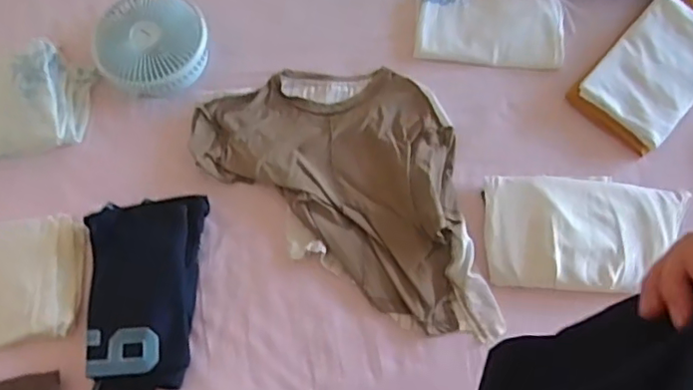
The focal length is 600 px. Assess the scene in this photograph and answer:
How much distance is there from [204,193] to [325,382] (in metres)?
0.350

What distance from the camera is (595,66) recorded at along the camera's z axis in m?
0.969

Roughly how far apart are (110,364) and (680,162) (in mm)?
899

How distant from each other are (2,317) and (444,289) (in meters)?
0.645

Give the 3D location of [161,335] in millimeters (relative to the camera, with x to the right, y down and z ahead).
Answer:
(-262, 200, 856)

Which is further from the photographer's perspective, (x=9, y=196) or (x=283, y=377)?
(x=9, y=196)

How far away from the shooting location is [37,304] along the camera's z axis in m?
0.885

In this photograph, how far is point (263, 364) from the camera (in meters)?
0.863

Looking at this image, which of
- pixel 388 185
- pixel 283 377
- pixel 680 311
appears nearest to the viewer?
pixel 680 311

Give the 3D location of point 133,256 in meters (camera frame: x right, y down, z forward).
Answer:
(-0.309, 0.091, 0.887)

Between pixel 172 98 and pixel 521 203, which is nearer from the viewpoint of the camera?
pixel 521 203

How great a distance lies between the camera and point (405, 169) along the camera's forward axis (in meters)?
0.939

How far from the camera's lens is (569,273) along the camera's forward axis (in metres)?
0.847

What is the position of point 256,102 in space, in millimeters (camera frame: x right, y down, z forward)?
(-145, -150, 999)

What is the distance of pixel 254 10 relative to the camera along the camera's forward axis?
1061 millimetres

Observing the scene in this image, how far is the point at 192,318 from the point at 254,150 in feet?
0.907

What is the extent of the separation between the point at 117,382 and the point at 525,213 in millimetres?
645

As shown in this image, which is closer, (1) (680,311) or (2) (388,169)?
(1) (680,311)

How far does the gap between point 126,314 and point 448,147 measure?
0.548m

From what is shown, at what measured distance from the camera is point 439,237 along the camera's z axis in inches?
35.08

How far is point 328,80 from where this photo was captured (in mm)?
1021

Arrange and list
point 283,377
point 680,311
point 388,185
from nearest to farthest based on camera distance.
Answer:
point 680,311 → point 283,377 → point 388,185

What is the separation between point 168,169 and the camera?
0.975m
